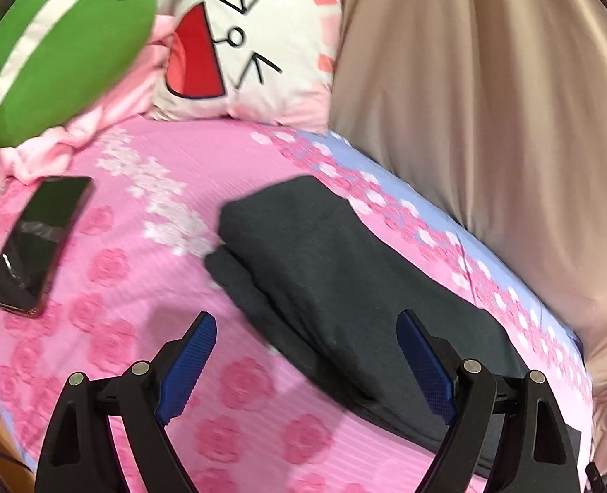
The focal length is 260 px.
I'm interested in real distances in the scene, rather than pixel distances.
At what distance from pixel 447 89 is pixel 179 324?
0.494 metres

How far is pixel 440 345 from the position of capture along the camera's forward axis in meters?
0.079

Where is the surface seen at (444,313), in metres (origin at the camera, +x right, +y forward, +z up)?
(0.152, 0.241, -0.072)

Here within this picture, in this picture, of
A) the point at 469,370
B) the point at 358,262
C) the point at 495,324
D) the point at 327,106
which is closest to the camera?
the point at 469,370

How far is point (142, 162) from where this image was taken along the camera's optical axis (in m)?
0.250

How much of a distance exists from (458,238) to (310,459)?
0.447m

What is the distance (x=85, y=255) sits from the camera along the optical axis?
0.500 feet

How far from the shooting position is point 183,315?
0.163 metres

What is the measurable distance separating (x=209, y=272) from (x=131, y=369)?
127mm

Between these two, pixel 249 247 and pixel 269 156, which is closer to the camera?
pixel 249 247

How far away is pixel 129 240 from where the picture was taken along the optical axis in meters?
0.181

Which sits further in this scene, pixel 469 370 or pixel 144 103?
pixel 144 103

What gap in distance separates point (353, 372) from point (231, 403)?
0.081m

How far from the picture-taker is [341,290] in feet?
0.626

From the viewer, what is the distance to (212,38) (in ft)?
0.914

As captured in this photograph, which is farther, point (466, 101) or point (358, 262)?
point (466, 101)

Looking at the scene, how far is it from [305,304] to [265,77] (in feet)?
1.203

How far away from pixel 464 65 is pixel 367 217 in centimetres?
32.1

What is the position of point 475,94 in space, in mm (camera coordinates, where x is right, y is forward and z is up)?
(286, 299, 255)

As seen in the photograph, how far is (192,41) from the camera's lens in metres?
0.275

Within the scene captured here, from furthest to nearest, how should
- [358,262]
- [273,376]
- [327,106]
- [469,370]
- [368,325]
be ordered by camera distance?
[327,106] > [358,262] > [368,325] > [273,376] > [469,370]

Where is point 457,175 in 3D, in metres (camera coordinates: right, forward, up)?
(0.293, 0.416, 0.135)

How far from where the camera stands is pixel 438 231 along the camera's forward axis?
40.8 centimetres
